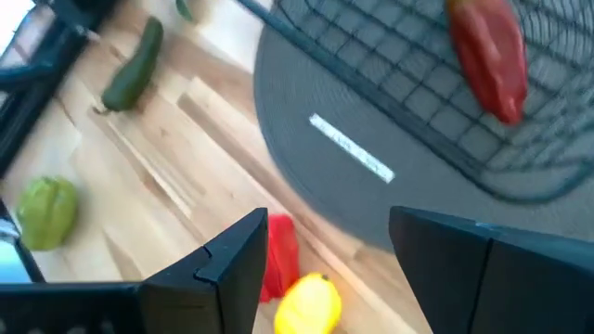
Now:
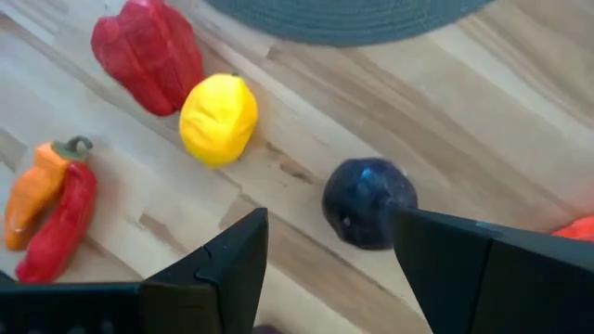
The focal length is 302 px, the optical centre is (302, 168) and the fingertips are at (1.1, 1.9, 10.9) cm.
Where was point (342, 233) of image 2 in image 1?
out of view
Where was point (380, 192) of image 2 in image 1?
out of view
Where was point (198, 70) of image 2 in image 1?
[294, 264]
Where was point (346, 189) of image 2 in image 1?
out of view
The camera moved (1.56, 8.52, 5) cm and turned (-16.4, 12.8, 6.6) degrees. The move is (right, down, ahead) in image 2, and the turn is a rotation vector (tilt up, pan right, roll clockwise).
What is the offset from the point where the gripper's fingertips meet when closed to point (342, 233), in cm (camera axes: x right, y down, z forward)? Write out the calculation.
Same point in image 1: out of view, so can't triangulate
Depth ≈ 20.1 cm
Right of the camera = (x - centre x) × depth / focal length = (342 - 302) × 20.1 / 302 = 2.7 cm
Down from the camera = (y - centre y) × depth / focal length = (233 - 168) × 20.1 / 302 = 4.3 cm
From the fingertips = (right, down, depth) - fingertips = (2.7, 4.3, 20.1) - (1.1, 1.9, 10.9) = (1.6, 2.4, 9.2) cm
Between the fingers? no
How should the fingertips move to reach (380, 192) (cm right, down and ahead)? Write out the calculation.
Same point in image 1: out of view, so can't triangulate
Depth ≈ 18.5 cm
Right of the camera = (x - centre x) × depth / focal length = (380 - 302) × 18.5 / 302 = 4.8 cm
Down from the camera = (y - centre y) × depth / focal length = (192 - 168) × 18.5 / 302 = 1.5 cm
From the fingertips = (right, down, depth) - fingertips = (4.8, 1.5, 18.5) - (1.1, 1.9, 10.9) = (3.7, -0.4, 7.6) cm
Between the fingers? no
